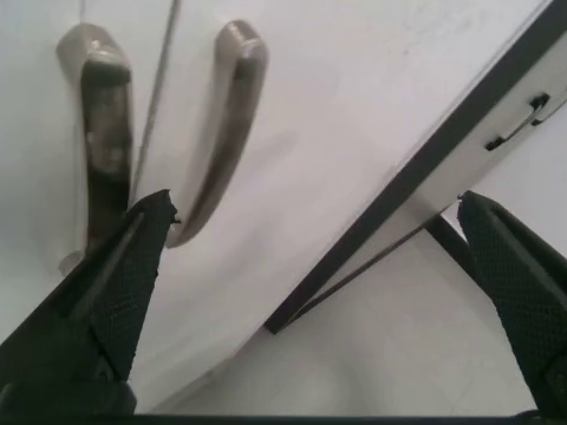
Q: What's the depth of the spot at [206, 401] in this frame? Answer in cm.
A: 71.3 centimetres
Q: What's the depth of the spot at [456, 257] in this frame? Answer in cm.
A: 114.5 centimetres
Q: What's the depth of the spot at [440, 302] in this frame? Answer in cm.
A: 103.9 centimetres
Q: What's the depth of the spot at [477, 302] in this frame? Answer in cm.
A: 107.6 centimetres
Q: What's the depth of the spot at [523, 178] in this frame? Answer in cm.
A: 95.4 centimetres
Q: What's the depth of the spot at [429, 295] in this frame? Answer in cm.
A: 104.2 centimetres
